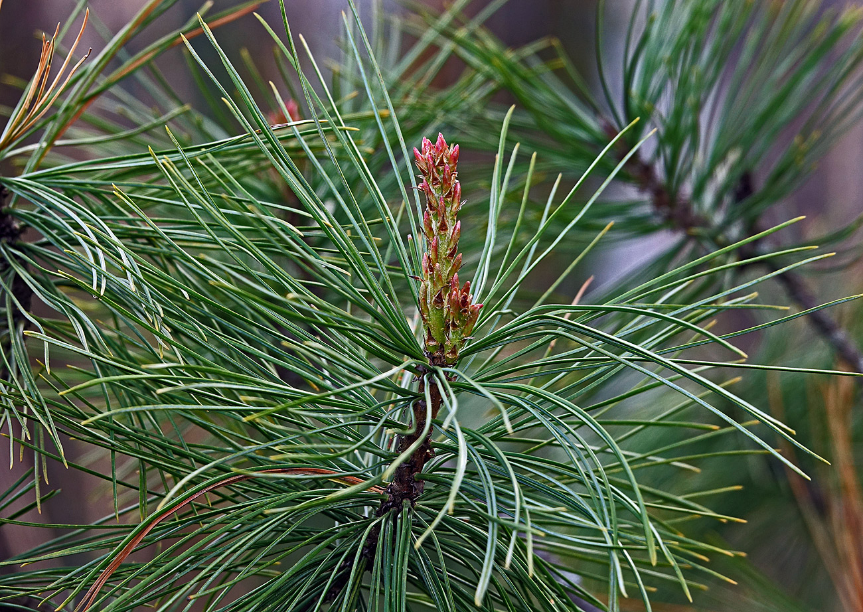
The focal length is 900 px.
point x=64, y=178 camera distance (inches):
11.1
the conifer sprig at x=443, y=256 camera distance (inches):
9.3
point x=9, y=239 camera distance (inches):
10.9
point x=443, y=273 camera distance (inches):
9.3
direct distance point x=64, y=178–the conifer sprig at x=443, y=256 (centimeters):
12.9
